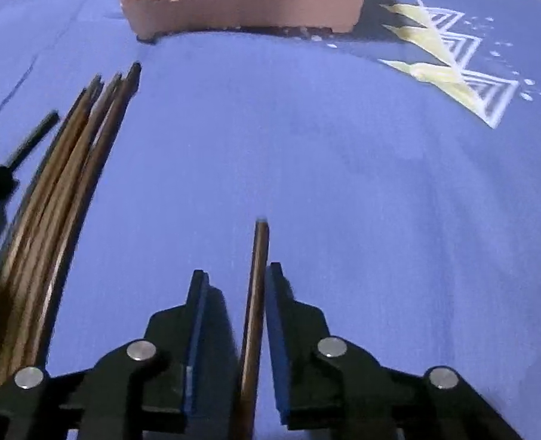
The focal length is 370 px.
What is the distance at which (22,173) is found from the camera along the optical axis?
16.3 cm

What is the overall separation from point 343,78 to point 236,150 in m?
0.072

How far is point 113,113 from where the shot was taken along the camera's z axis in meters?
0.175

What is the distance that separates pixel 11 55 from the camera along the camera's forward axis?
22.8 cm

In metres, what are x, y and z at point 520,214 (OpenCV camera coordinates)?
(0.113, 0.000, 0.138)

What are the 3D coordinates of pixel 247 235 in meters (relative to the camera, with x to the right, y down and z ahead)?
(-0.009, 0.006, 0.143)

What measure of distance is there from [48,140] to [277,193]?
0.133m

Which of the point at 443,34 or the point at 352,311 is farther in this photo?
the point at 443,34

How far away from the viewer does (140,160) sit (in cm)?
16.4

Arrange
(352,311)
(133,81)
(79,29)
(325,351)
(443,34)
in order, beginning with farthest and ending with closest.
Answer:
1. (79,29)
2. (443,34)
3. (133,81)
4. (352,311)
5. (325,351)

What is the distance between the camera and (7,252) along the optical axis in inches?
5.43

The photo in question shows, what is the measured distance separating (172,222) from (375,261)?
82mm

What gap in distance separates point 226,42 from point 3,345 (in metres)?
0.200

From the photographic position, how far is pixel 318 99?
17.4cm

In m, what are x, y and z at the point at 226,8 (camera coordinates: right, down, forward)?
(-0.025, -0.128, 0.197)

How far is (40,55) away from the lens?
0.222 metres

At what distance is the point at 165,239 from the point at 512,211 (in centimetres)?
15.1

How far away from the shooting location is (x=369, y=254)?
13.6 centimetres

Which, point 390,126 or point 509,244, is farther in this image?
point 390,126

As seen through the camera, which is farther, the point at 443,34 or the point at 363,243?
the point at 443,34

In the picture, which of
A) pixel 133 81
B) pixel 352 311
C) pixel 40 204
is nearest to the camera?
pixel 352 311

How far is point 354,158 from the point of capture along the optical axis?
0.158 meters
